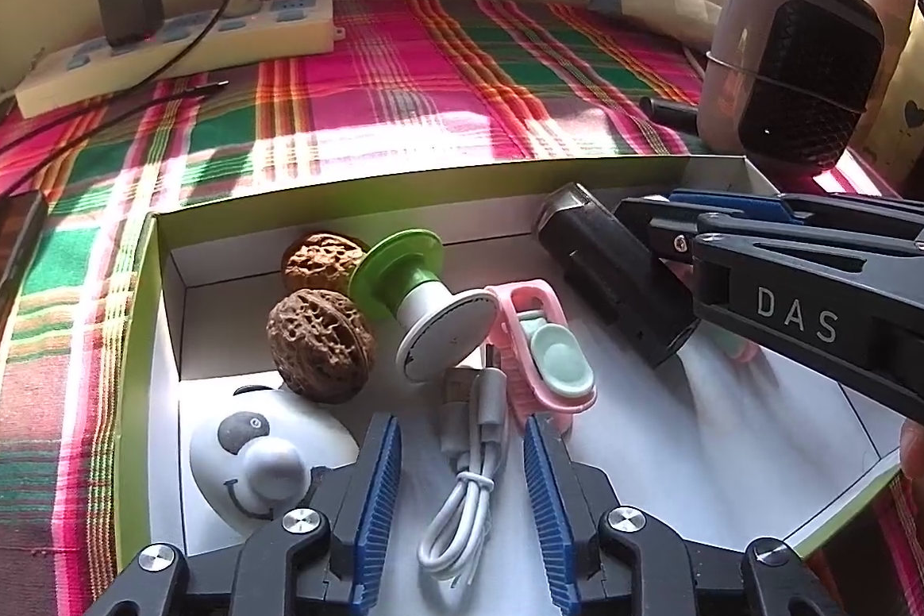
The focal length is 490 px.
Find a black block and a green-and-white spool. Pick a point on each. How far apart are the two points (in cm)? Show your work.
Black block: pixel (612, 271), depth ≈ 15.1 cm
Green-and-white spool: pixel (418, 294), depth ≈ 13.2 cm
Difference across the image ≈ 6.0 cm
Depth difference = 15.1 - 13.2 = 1.9 cm
Distance = sqrt(difference across the image^2 + depth difference^2) = sqrt(6.0^2 + 1.9^2) = 6.3 cm
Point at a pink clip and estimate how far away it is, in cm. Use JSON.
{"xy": [544, 353], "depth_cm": 12.9}
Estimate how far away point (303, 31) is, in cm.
27.7
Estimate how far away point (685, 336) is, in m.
0.143
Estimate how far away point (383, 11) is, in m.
0.363
